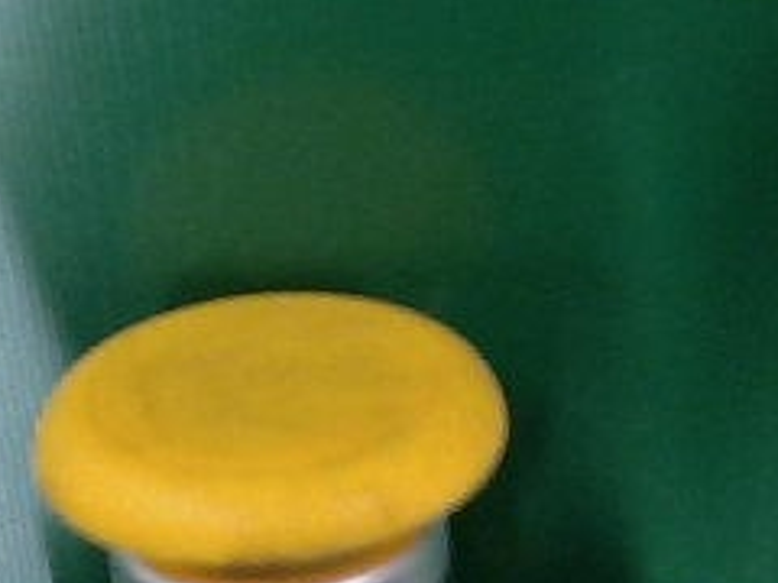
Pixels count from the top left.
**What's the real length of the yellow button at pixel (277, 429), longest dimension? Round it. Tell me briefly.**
A ruler laid along the yellow button at pixel (277, 429) would read about 4 cm.

